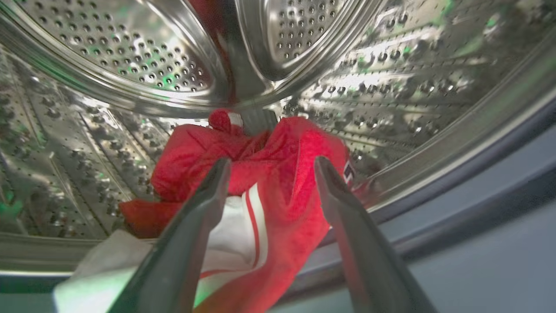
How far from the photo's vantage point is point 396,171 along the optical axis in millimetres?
136

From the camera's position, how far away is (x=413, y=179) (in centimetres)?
12.3

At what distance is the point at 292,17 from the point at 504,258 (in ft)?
1.139

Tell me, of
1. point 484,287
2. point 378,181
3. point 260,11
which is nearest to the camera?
point 484,287

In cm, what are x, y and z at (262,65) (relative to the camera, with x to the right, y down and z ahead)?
(-2.5, -14.6, 36.3)

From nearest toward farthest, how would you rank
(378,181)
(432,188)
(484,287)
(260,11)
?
1. (484,287)
2. (432,188)
3. (378,181)
4. (260,11)

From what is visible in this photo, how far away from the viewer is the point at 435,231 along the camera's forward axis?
10.1cm

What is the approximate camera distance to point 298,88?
1.232 feet

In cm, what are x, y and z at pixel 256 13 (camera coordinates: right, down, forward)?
(-2.9, -20.0, 30.5)

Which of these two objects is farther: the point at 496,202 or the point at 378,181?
the point at 378,181

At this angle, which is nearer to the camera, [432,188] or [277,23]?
[432,188]

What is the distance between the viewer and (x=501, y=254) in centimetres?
8.1

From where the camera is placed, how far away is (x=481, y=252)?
0.086 metres

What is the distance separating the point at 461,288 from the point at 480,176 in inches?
1.99

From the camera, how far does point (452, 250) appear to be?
3.69 inches

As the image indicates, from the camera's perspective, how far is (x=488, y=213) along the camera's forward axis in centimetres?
8.9

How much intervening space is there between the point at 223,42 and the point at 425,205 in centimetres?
33.0

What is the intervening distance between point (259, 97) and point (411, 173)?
12.30 inches

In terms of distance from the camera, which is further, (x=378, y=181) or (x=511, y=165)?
(x=378, y=181)

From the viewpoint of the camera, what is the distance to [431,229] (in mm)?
103

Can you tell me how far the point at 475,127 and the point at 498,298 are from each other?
0.259 ft

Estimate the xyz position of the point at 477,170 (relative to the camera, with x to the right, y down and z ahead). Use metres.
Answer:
(0.097, 0.009, 0.099)
